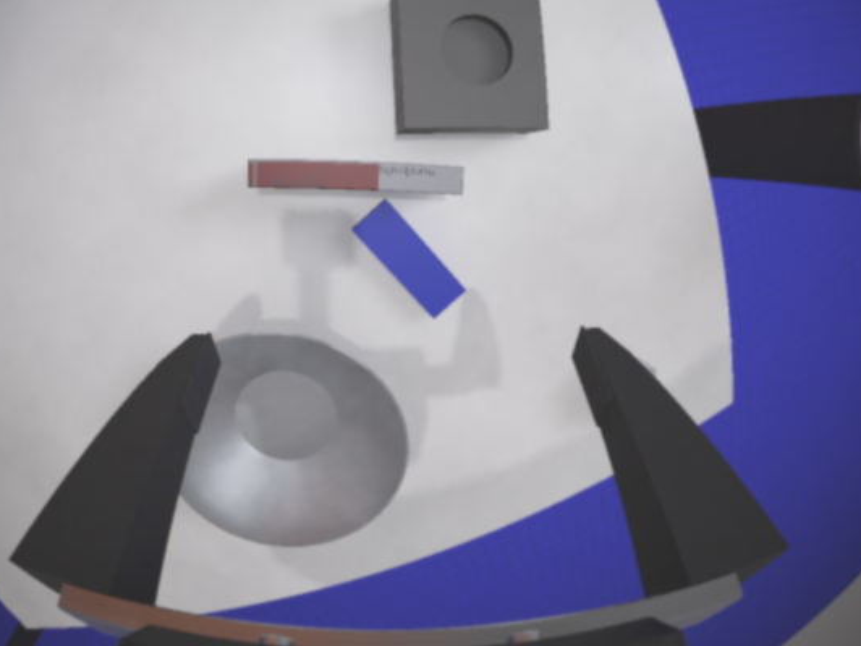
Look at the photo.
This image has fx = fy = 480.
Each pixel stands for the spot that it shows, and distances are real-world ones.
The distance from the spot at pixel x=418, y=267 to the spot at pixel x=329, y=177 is 7 cm.
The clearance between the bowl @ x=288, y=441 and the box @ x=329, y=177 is 6 cm.
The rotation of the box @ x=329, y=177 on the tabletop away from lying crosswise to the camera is 4°.
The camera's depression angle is 69°.
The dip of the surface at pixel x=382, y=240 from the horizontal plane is 0°.
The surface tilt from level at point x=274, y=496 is 44°.
